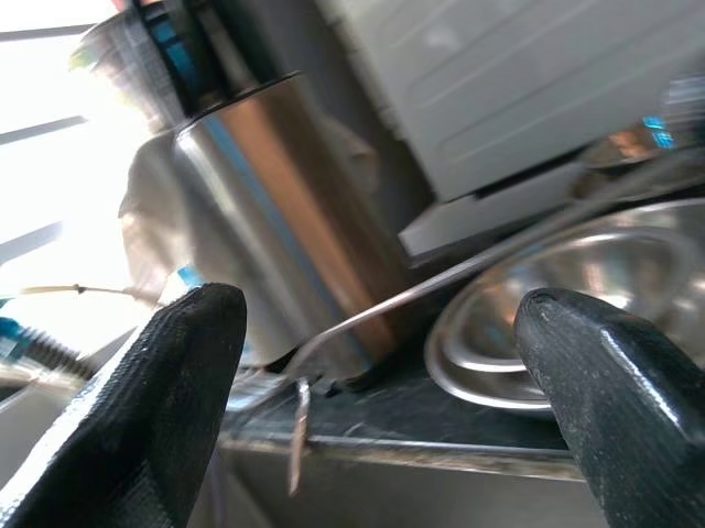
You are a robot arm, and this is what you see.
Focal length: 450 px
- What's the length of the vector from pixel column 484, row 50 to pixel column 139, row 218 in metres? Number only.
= 0.427
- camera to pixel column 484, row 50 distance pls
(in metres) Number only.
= 0.520
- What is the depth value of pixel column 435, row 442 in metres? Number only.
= 0.245
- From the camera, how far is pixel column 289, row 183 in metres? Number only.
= 0.335
